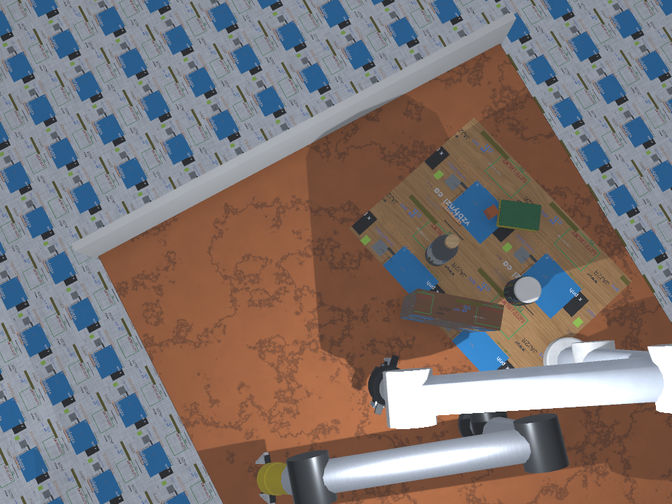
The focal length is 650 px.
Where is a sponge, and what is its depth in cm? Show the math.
Position in the image: (519, 215)
Edges: (499, 213), (539, 218)
Size in pixels = √((539 − 499)² + (218 − 213)²) = 40 px
Real size ≈ 10.3 cm
Depth = focal length × real size / size in pixels = 650 × 10.3 / 40 = 167.4 cm
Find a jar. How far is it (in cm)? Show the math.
Position in the image: (522, 290)
Edges: (504, 294), (540, 287)
Size in pixels = √((540 − 504)² + (294 − 287)²) = 37 px
Real size ≈ 9.3 cm
Depth = focal length × real size / size in pixels = 650 × 9.3 / 37 = 163.4 cm
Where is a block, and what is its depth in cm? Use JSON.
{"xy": [491, 212], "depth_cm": 166.5}
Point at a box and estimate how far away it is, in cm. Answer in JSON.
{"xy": [451, 311], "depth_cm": 136.4}
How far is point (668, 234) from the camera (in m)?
2.493
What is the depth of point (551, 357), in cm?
160.8
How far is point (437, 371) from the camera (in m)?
1.639
